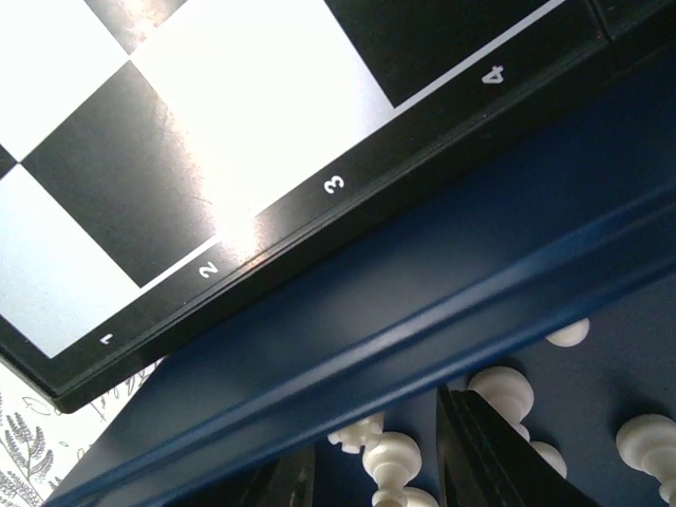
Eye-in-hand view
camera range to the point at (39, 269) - 4 in
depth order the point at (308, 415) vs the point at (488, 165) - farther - the point at (488, 165)
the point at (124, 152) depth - 3 in
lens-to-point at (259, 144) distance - 3 in
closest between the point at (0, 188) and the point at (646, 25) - the point at (646, 25)
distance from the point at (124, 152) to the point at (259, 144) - 1 in
